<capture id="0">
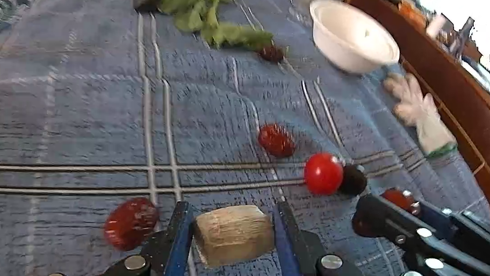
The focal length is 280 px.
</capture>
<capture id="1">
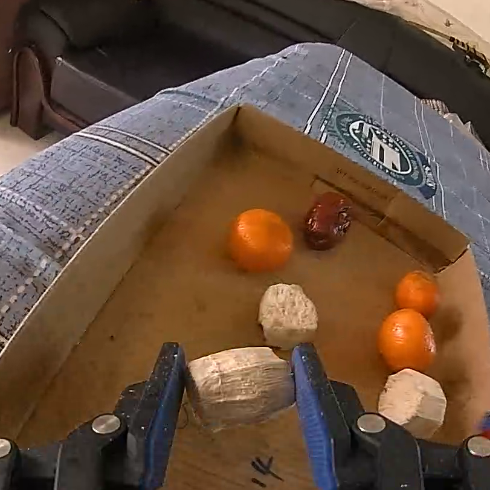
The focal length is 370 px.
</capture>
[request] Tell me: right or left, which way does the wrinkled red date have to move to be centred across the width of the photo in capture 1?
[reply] Left
